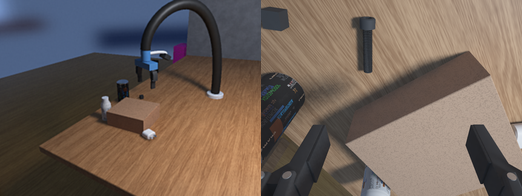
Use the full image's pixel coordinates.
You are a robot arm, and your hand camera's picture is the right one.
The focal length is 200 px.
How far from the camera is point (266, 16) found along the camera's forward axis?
0.731 feet

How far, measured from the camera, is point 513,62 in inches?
10.46

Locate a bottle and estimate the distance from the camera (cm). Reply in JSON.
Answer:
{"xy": [373, 184], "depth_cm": 31.7}

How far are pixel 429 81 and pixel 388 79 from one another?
62mm

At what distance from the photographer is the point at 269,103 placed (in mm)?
230

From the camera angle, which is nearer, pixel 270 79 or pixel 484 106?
pixel 484 106

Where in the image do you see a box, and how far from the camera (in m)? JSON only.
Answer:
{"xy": [432, 130], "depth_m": 0.237}

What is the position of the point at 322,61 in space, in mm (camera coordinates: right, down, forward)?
(-93, -49, 272)

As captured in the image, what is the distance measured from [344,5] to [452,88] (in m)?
0.156

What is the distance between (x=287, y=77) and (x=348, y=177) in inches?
9.23

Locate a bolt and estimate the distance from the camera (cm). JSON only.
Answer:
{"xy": [367, 41], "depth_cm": 24.1}

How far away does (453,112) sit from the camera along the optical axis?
0.223 meters

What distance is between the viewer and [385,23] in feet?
0.799

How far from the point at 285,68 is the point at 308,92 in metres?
0.045

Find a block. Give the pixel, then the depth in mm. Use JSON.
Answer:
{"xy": [274, 18], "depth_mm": 224}

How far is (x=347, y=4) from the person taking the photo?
0.233 m

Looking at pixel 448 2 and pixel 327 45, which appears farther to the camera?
pixel 327 45

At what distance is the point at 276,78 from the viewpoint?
266 millimetres

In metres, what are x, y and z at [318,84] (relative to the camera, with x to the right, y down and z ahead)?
(-0.106, -0.019, 0.291)

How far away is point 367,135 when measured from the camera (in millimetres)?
244

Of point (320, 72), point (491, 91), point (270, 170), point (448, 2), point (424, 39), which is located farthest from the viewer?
point (270, 170)
